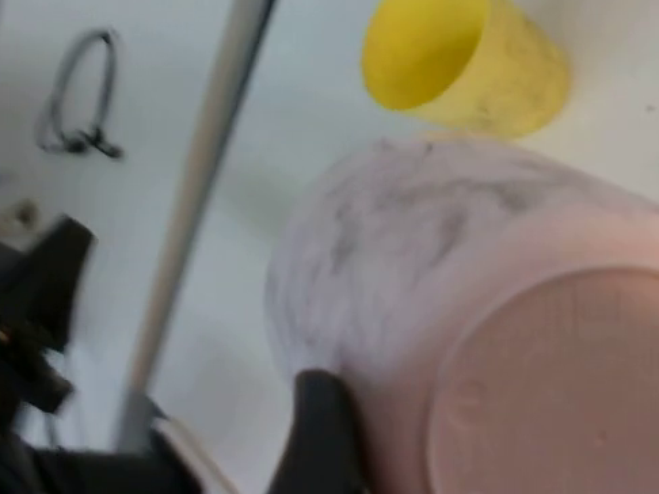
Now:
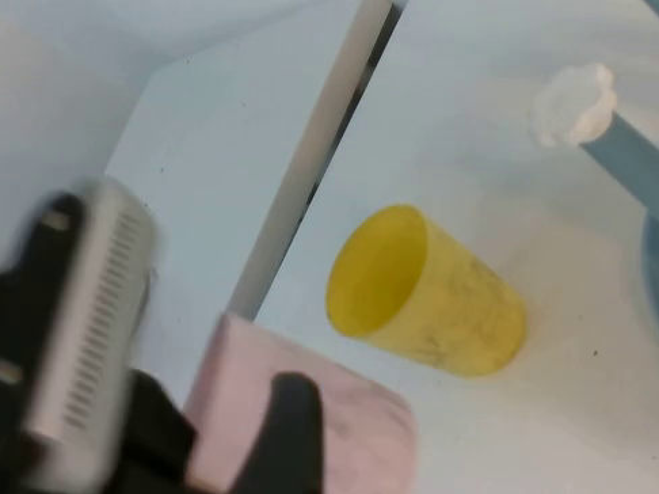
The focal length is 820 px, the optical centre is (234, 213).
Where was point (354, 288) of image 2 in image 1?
[392, 58]
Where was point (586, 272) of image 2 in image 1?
[638, 20]
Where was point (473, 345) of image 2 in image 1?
[521, 107]
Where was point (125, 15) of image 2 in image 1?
out of view
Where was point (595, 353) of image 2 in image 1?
[650, 106]
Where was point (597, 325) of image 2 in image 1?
[652, 76]
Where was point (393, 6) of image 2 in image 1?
out of view
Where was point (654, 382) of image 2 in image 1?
out of view
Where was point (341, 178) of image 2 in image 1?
out of view
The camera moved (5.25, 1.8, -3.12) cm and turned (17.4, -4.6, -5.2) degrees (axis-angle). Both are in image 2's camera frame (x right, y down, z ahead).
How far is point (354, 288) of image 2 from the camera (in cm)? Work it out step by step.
Match in image 1: (392, 58)
Lens distortion: small
Corrected for the turn = (392, 58) rotated by (-17.4, 4.6, 5.2) degrees = (463, 327)
Disparity in x = 463 - 354 = 109 px
Pixels from centre = 463 - 234 = 229 px
Depth = (focal length · move right - pixels from centre · move ahead) / disparity = (820 · 5.25 - 229 · (-3.12)) / 109 = (4305 - (-714.48)) / 109 = 5019.48 / 109 = 46.1 cm
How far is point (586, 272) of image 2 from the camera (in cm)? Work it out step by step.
Match in image 1: (638, 20)
Lens distortion: small
Corrected for the turn = (638, 20) rotated by (-17.4, 4.6, 5.2) degrees = (720, 311)
Disparity in x = 720 - 586 = 134 px
Pixels from centre = 720 - 234 = 486 px
Depth = (focal length · move right - pixels from centre · move ahead) / disparity = (820 · 5.25 - 486 · (-3.12)) / 134 = (4305 - (-1516.32)) / 134 = 5821.32 / 134 = 43.4 cm
